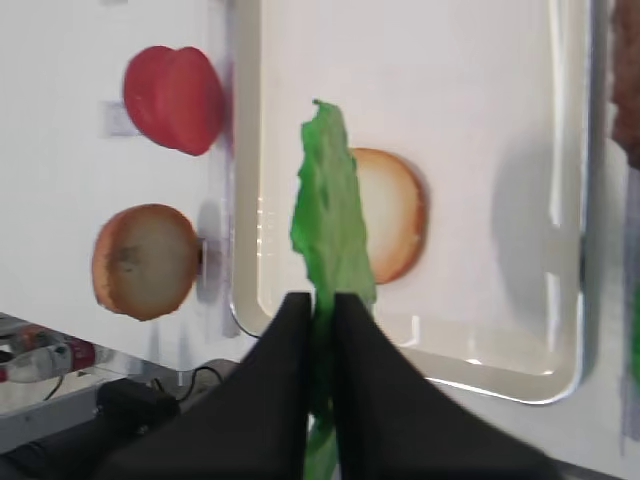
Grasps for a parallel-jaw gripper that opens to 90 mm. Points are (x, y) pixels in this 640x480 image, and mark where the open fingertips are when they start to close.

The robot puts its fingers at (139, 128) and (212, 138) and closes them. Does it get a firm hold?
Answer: Yes

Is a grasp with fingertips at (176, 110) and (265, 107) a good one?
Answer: No

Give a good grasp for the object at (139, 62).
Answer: [[180, 40], [181, 159]]

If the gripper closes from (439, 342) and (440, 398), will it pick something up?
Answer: No

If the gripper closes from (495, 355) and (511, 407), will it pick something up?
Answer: Yes

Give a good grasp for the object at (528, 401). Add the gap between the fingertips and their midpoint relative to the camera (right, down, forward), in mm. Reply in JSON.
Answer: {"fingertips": [[498, 350], [526, 415]], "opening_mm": 42, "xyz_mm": [118, 99, 307]}

